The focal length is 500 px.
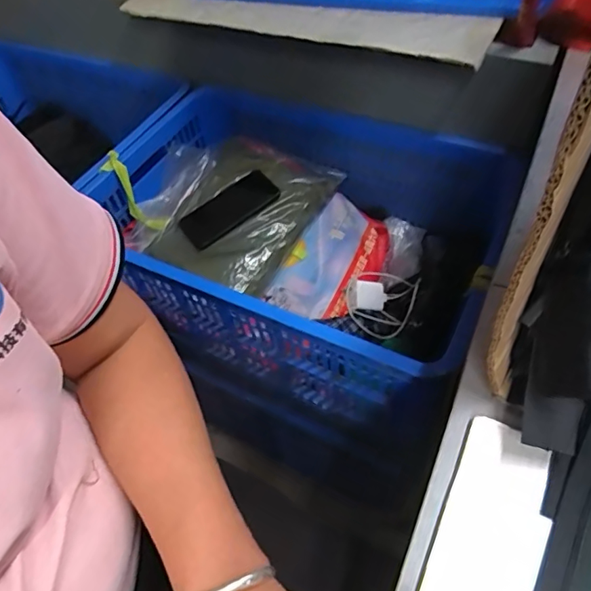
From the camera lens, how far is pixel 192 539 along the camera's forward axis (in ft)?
0.982

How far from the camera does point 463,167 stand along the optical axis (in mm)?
770

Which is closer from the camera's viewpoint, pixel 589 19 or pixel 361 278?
pixel 589 19

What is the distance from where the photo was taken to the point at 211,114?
0.919 m

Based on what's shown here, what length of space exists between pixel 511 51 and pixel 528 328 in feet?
1.528

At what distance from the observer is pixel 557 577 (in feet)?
0.948

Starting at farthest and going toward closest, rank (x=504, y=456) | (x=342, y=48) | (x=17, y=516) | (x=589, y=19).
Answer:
(x=342, y=48) → (x=589, y=19) → (x=504, y=456) → (x=17, y=516)

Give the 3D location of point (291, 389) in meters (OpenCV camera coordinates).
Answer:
(-0.006, 0.143, 0.772)

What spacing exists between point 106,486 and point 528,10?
2.227 ft

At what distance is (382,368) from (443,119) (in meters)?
0.388

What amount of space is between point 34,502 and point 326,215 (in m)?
0.685

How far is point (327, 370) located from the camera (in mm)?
662

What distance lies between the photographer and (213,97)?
36.34 inches

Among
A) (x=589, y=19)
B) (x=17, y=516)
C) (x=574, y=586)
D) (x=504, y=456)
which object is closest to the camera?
(x=17, y=516)

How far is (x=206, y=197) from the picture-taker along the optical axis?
0.848m

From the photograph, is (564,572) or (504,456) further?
(504,456)

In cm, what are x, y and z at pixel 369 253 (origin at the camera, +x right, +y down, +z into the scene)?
(12.8, -7.4, 86.5)

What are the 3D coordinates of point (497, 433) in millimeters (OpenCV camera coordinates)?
(137, 93, 343)

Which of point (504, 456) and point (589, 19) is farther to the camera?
point (589, 19)

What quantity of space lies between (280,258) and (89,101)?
0.572 metres

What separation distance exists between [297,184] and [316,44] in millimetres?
232

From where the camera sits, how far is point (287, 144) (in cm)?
90.7

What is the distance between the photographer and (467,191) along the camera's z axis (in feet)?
2.628
